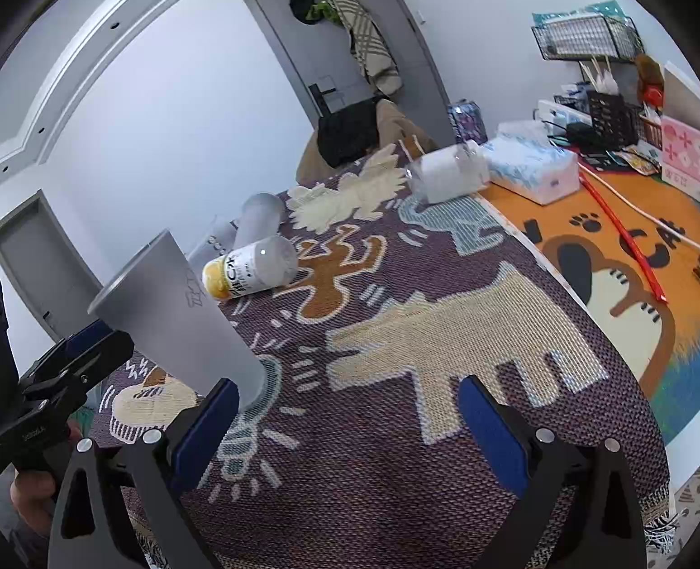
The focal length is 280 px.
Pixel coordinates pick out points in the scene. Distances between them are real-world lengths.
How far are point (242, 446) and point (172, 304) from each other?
12.4cm

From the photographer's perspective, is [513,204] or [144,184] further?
[144,184]

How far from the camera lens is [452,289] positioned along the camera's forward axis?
22.2 centimetres

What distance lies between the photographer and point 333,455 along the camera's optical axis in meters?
0.15

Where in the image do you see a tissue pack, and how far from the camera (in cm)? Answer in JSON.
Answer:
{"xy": [533, 167], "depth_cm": 25.0}

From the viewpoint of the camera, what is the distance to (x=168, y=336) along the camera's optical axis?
0.489ft

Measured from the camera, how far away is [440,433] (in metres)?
0.14

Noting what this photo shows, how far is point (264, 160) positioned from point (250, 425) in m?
1.81

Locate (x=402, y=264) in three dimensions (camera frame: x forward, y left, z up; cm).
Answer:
(28.0, -5.4, 2.1)

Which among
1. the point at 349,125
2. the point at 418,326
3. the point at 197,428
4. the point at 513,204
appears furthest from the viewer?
the point at 349,125

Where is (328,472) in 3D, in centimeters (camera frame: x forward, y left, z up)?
(14.5, 1.3, -11.7)

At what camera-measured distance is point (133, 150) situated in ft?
4.80

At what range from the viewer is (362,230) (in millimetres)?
378

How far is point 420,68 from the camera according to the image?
1.32m

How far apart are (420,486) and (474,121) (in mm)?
535

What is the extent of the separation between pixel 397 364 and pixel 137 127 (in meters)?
2.35

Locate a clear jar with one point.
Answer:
(447, 172)

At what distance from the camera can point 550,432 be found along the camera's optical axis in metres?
0.06

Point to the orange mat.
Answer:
[619,260]

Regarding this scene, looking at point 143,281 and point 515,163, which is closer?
point 143,281
